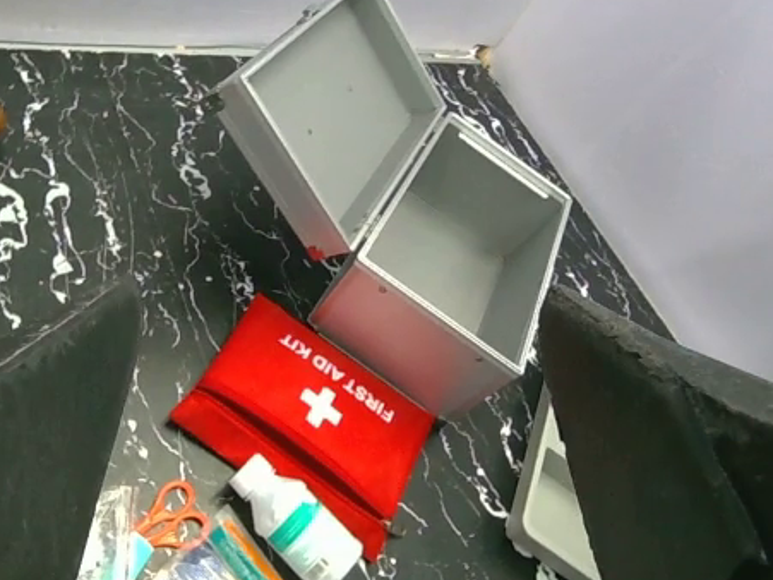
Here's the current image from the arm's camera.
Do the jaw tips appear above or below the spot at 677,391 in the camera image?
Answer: The jaw tips appear above the spot at 677,391 in the camera image.
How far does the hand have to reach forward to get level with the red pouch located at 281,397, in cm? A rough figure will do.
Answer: About 14 cm.
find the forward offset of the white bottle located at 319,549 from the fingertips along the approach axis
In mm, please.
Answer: That'd be 34 mm.
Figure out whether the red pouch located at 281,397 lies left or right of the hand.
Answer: Left, I think.
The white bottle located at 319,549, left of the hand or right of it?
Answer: The white bottle located at 319,549? left.
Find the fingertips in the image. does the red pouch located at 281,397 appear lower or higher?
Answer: In the image, the red pouch located at 281,397 appears lower than the fingertips.
